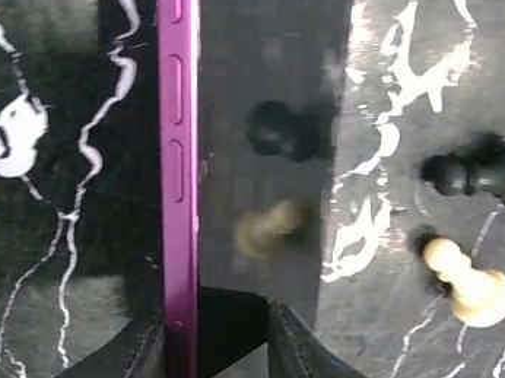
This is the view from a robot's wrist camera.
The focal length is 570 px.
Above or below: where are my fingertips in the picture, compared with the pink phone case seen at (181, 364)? Above.
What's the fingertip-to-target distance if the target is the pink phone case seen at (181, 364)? About 1.3 in.
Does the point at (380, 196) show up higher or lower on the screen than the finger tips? Higher.
